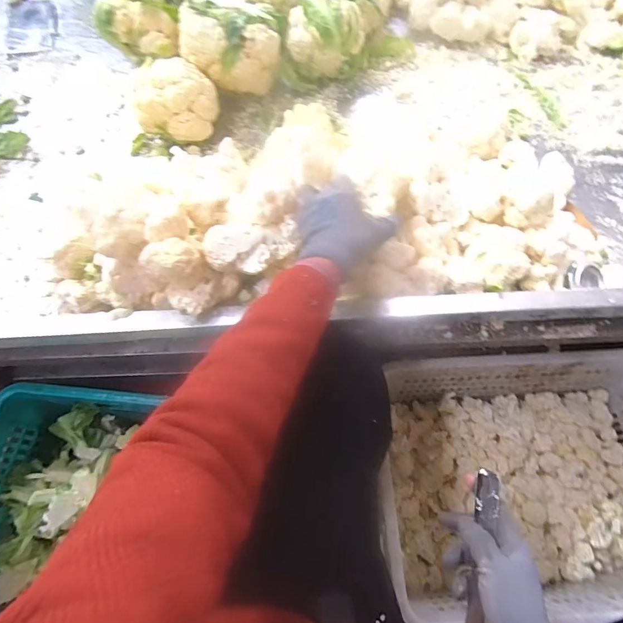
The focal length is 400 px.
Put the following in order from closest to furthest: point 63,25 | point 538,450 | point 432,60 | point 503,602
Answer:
point 503,602, point 538,450, point 432,60, point 63,25

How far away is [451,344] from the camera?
1.823 ft

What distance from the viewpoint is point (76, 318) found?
1.804 ft

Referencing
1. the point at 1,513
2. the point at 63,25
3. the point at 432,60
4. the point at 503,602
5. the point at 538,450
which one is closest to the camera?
the point at 503,602

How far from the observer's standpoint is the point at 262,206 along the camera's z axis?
515mm

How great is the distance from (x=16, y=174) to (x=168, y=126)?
1.041 ft

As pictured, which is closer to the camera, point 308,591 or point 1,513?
point 308,591

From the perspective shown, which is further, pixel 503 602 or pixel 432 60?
pixel 432 60

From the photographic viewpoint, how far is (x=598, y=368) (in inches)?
25.83

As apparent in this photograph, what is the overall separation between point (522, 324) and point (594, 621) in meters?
0.366

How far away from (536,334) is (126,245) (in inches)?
21.78

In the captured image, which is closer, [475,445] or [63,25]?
[475,445]

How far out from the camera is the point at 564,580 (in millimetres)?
633

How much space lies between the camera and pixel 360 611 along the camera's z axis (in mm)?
385

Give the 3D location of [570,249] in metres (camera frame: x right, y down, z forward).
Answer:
(0.374, -0.089, 0.556)

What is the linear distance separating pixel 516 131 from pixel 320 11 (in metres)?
0.420

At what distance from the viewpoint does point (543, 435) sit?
0.746m

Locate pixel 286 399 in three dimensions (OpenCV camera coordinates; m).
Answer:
(-0.022, 0.078, 0.360)

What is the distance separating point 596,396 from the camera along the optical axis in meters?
0.795

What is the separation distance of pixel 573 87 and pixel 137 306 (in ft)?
2.973

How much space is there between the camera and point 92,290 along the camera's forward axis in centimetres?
55.8

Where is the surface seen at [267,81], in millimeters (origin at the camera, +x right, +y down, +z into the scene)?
(-82, -439, 756)

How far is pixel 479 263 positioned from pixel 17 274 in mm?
699
